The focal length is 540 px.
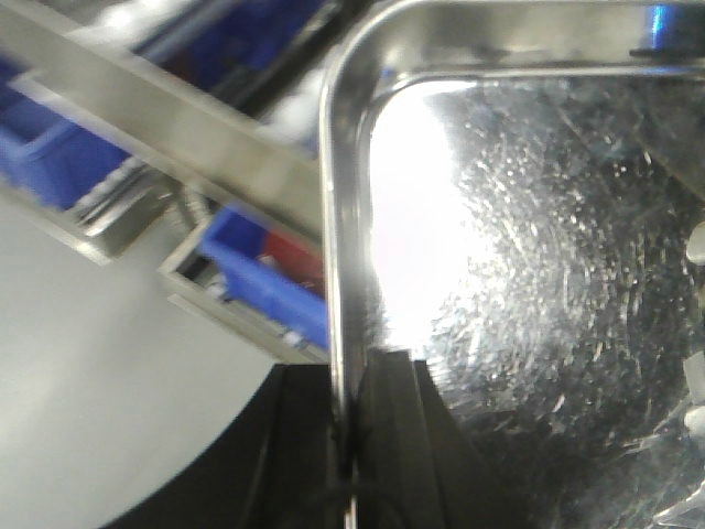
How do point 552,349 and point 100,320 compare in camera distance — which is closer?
point 552,349

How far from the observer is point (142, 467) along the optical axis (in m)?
1.086

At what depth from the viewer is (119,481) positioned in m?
1.072

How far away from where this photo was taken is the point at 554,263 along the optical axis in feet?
0.446

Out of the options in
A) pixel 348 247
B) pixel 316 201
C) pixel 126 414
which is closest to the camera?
pixel 348 247

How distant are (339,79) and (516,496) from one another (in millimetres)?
117

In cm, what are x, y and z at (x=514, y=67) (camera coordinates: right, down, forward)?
(4.6, -4.5, 14.1)

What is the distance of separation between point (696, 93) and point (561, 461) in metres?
0.102

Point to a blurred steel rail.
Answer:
(166, 122)

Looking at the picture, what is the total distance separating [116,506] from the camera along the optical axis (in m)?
1.044

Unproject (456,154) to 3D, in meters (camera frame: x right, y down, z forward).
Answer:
(0.030, -0.022, 0.138)

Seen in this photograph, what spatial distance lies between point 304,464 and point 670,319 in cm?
10.3

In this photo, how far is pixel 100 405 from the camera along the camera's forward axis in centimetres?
112.0

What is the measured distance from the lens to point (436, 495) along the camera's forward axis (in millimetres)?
71

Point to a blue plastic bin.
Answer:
(266, 287)

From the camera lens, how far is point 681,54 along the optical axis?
14.8 centimetres

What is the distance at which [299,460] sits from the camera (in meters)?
0.083

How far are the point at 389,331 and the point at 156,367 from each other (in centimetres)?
109.4
